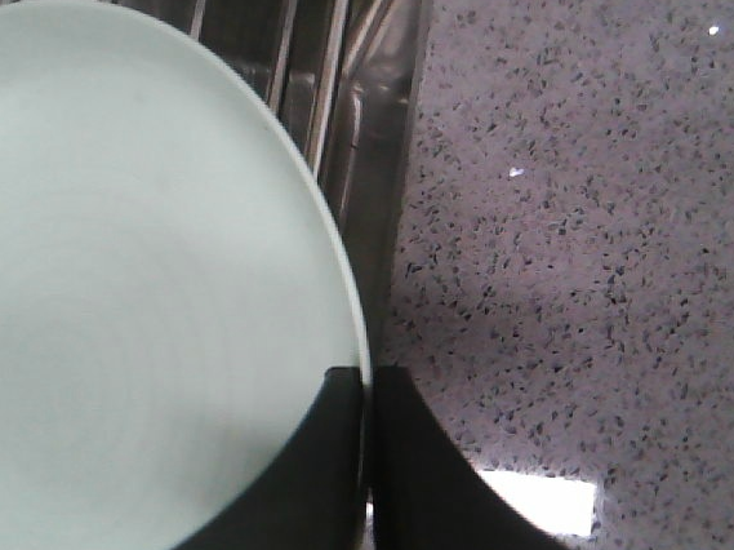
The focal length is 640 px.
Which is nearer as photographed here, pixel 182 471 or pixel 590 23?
pixel 182 471

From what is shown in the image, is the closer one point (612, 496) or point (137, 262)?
point (137, 262)

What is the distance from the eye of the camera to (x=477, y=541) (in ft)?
0.22

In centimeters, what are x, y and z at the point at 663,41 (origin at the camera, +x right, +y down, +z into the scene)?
(10.0, -7.9, 21.4)

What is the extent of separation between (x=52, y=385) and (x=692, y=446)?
0.19 m

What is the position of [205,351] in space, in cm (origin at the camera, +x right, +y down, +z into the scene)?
(-4.2, 2.0, 16.5)

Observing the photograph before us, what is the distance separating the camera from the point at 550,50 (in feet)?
0.68

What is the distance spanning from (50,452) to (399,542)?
14.3cm

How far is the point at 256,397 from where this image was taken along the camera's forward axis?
6.24 inches

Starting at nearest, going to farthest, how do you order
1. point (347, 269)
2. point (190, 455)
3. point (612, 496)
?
point (347, 269)
point (190, 455)
point (612, 496)

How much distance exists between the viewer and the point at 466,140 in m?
0.20

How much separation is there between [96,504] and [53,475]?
16 mm

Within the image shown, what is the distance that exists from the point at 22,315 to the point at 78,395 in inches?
1.13

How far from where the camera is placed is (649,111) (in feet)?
0.69

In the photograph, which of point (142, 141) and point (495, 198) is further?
point (495, 198)

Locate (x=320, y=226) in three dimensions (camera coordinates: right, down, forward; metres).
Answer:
(-0.010, -0.010, 0.133)

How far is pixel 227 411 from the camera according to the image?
6.36 inches

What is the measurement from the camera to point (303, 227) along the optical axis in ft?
0.47

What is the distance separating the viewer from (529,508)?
0.20 meters

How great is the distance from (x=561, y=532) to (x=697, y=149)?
132mm

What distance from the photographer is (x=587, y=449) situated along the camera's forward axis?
201mm

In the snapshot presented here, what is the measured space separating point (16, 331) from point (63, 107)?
6.4 cm

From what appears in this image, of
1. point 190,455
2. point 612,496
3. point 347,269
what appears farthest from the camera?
point 612,496
